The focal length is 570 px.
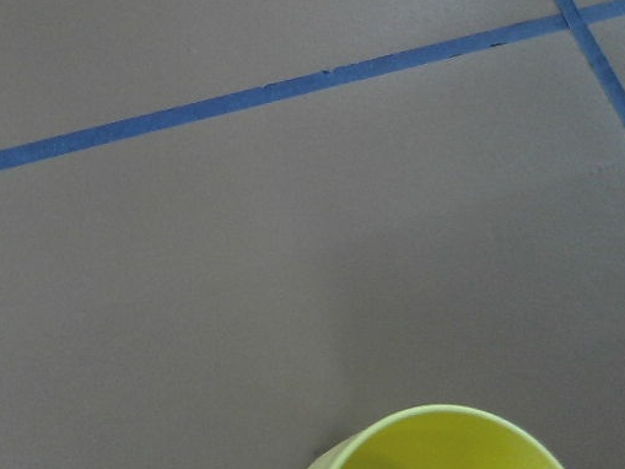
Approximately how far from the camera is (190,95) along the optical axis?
0.884 feet

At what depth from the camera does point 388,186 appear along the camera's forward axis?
0.863ft

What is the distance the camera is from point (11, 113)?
25.8 centimetres

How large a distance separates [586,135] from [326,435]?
0.188 m

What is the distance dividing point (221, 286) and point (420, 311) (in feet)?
0.279

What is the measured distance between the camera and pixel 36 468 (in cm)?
21.2

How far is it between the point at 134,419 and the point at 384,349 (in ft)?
0.341

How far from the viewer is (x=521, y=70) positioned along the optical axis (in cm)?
29.0

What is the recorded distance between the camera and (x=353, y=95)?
0.277 metres

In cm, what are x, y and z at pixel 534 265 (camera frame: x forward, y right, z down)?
(25.6, 9.8, 1.4)

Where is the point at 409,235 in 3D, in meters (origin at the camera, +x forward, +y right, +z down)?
(0.256, 0.043, 0.000)

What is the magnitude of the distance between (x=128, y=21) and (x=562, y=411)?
0.266 m

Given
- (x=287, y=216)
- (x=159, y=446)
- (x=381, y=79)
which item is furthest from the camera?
(x=381, y=79)

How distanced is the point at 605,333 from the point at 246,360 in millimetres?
154

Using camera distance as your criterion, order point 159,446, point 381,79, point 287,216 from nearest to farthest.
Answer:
point 159,446 < point 287,216 < point 381,79

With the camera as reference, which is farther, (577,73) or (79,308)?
(577,73)

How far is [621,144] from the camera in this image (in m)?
0.281

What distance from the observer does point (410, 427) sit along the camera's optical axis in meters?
0.195

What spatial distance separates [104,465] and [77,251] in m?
0.088

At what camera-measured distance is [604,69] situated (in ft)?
0.967

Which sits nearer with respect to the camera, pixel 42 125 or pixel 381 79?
pixel 42 125

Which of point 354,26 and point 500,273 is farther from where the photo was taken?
point 354,26

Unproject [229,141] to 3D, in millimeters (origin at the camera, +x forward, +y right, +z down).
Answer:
(263, -39, -43)
